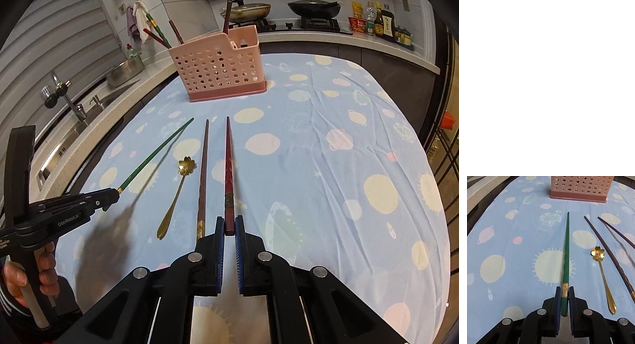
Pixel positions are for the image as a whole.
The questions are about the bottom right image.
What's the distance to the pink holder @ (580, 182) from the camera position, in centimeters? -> 25.7 cm.
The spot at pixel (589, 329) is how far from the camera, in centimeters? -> 6.7 cm.
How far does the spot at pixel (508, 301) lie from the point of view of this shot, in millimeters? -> 155 mm.
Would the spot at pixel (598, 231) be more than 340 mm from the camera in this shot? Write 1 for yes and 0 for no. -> 0
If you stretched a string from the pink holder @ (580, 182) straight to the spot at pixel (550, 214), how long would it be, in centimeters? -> 13.4 cm.
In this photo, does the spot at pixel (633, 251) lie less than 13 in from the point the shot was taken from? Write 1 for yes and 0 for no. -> 1
